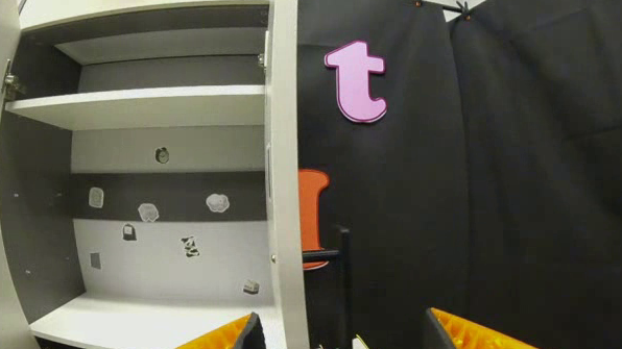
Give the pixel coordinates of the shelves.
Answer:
(138, 105)

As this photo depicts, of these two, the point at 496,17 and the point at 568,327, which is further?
the point at 496,17

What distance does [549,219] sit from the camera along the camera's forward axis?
0.401m

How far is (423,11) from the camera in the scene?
54.7cm

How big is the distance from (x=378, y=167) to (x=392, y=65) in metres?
0.198

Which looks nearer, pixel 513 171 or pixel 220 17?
pixel 220 17

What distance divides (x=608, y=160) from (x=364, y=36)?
43.5 centimetres

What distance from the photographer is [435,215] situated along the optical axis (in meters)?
0.503

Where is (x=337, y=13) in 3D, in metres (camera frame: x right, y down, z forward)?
(0.040, -0.306, 0.496)

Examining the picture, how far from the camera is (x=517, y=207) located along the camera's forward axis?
0.459 meters

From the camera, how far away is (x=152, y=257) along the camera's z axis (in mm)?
397

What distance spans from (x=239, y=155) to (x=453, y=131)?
0.355 meters

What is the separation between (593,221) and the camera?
0.329m

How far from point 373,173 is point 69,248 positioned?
464 millimetres

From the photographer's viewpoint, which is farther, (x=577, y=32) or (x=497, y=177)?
(x=497, y=177)

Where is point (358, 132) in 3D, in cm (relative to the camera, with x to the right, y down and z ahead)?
(6.9, -6.9, 48.0)

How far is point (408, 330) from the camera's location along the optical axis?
47.0 cm

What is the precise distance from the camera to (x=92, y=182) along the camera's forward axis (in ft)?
1.293
